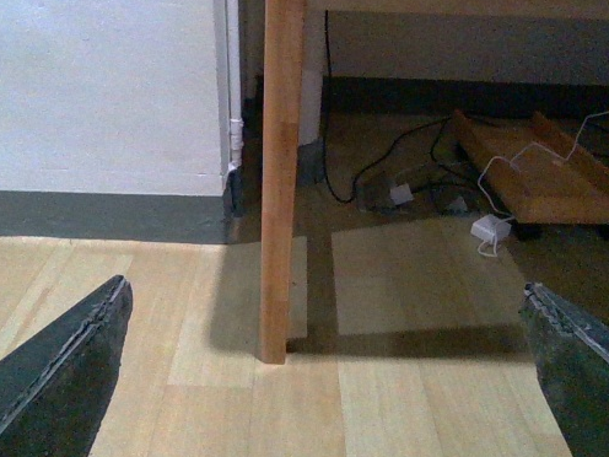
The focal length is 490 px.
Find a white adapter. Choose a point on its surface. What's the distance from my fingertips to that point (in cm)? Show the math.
Where the fingertips would meet: at (324, 298), depth ≈ 10.2 cm
White adapter: at (491, 230), depth ≈ 101.5 cm
Ahead = object depth - fingertip depth = 101.5 - 10.2 = 91.3 cm
Right of the fingertips ≈ 42.7 cm
Down from the fingertips ≈ 5.2 cm
Distance = √(ahead² + right² + down²) = √(91.3² + 42.7² + 5.2²) = 100.9 cm
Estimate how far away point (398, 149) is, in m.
1.36
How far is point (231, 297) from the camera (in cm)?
84.6
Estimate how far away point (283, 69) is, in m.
0.49
